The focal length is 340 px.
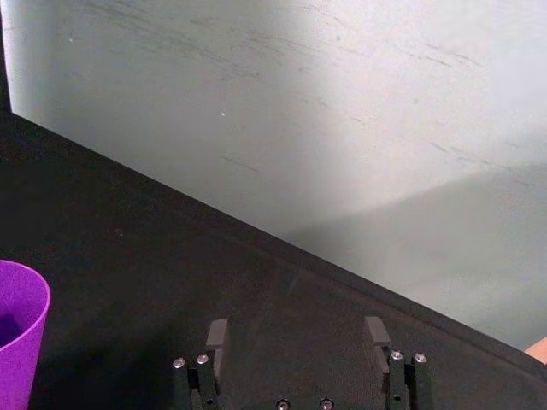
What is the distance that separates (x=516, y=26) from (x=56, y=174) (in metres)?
0.686

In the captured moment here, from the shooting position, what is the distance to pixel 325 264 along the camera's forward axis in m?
0.407

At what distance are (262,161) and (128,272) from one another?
0.463 meters

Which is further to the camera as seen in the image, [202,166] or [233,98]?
[202,166]

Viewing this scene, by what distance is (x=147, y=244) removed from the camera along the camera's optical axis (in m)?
0.347

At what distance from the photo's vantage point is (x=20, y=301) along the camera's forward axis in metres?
0.176

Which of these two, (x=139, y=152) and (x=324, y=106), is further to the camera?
(x=139, y=152)

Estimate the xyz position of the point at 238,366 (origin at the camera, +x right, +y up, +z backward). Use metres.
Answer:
(-0.027, -0.127, -0.262)

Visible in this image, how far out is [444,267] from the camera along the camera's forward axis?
2.267ft

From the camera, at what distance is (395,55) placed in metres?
0.578

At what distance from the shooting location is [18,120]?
0.489m

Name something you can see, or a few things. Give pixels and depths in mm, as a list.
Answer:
- cup (17,342): 133 mm

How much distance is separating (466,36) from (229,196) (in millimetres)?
546

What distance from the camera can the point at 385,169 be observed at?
653 millimetres

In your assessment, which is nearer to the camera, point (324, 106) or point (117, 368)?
point (117, 368)

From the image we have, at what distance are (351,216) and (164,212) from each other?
430mm

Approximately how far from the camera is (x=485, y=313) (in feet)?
2.291

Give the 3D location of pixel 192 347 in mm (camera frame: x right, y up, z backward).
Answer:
(-63, -112, -264)
